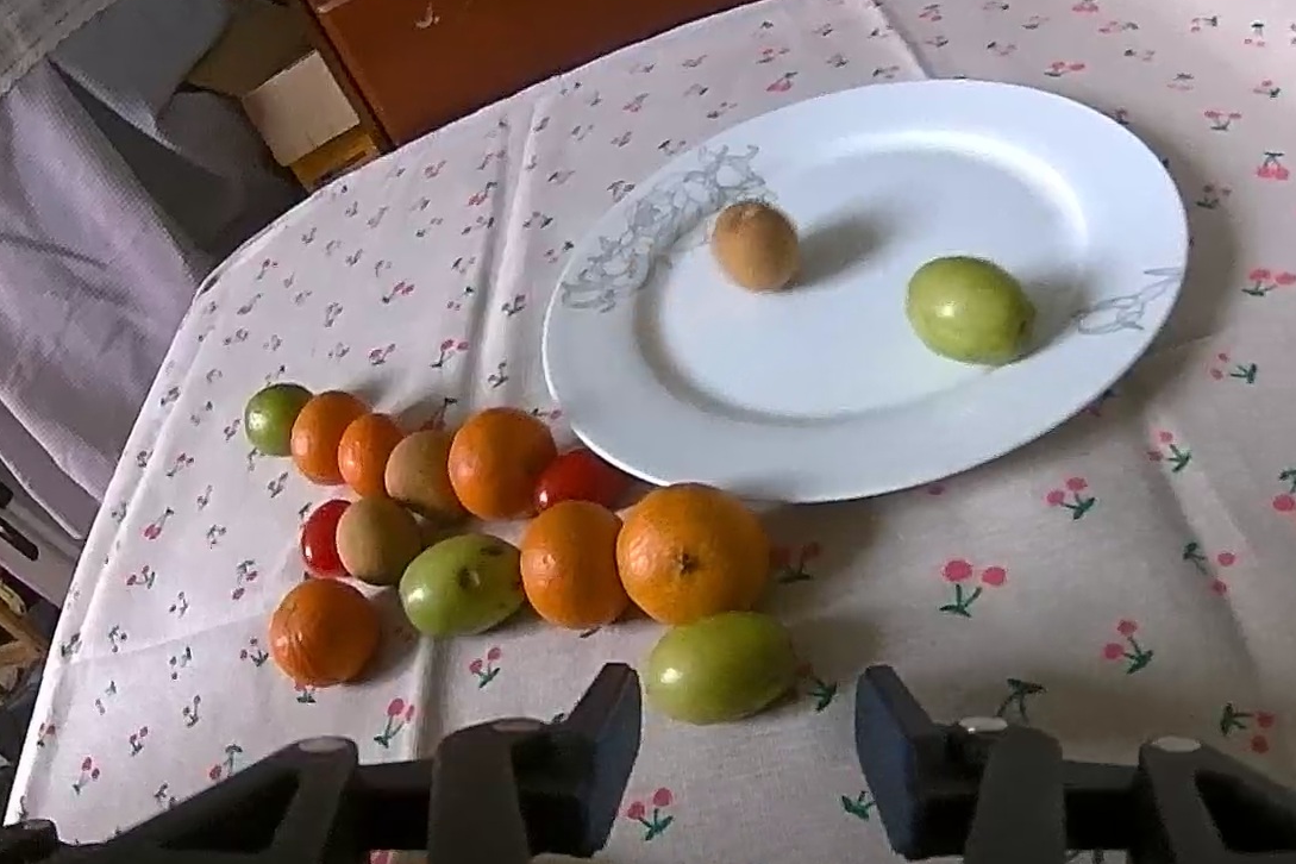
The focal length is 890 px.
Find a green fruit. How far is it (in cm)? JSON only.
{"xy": [969, 308], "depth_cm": 21.3}
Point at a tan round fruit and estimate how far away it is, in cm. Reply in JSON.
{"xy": [381, 539], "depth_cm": 24.1}
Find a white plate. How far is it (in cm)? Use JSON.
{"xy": [803, 394], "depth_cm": 23.9}
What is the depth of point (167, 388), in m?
0.399
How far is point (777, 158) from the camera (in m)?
0.317
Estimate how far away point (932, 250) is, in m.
0.262
